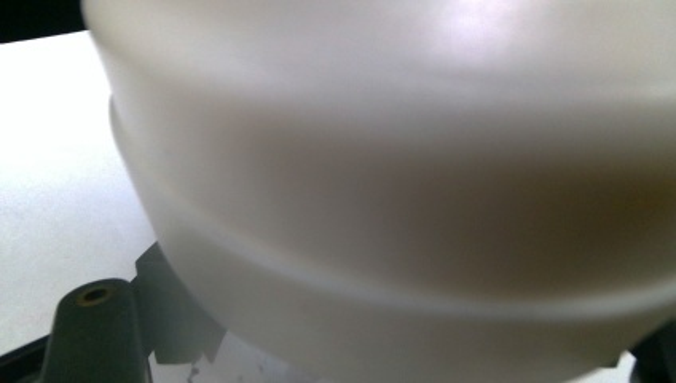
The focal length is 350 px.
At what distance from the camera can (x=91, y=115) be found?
0.737 ft

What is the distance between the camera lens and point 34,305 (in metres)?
0.128

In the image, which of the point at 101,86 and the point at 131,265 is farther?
the point at 101,86

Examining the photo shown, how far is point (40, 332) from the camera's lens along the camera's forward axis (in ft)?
0.397

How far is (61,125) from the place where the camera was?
21.5cm

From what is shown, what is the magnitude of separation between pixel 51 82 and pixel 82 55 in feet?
0.177

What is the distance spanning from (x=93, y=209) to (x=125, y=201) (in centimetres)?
1.4

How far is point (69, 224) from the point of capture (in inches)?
6.19

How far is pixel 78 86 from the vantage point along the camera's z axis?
252 millimetres

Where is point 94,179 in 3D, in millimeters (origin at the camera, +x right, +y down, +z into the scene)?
(-127, -6, 180)

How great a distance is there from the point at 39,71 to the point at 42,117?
0.078 metres

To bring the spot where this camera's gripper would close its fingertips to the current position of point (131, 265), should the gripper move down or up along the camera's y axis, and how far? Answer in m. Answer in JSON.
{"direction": "down", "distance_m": 0.024}

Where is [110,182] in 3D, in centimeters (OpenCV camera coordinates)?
(-11.8, -0.4, 17.9)

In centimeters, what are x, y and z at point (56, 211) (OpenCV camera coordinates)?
(-13.3, 1.0, 16.3)

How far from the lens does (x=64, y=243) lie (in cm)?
14.9

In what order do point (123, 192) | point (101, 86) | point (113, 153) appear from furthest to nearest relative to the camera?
point (101, 86) > point (113, 153) > point (123, 192)

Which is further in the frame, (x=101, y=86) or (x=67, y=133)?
(x=101, y=86)

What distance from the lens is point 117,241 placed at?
5.95 inches

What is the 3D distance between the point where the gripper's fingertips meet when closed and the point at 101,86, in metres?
0.246

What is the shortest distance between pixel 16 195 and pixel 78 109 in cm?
8.4

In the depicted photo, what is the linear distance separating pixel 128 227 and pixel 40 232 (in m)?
0.037

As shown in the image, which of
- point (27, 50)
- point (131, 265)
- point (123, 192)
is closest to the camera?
point (131, 265)

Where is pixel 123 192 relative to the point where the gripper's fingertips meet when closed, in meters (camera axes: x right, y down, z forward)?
(-0.117, -0.006, 0.062)

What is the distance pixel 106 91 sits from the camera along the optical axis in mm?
249

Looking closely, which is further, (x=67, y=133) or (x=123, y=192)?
(x=67, y=133)

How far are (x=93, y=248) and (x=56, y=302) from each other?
0.026 m
